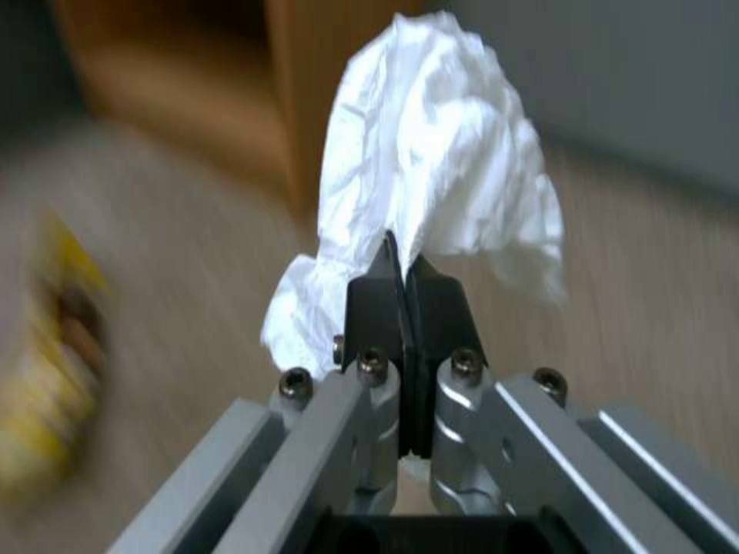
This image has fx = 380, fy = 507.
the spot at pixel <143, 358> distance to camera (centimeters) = 33.3
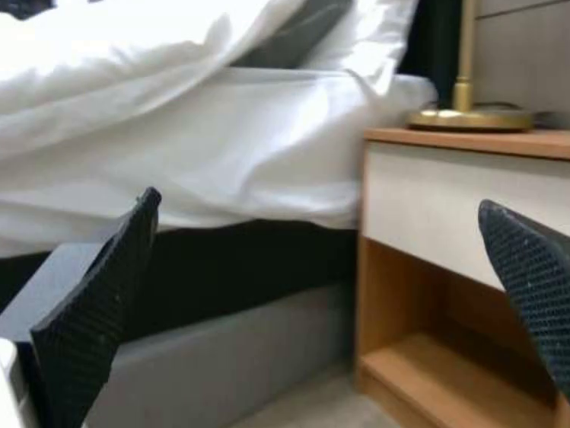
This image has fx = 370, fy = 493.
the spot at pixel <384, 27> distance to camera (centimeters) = 77.7
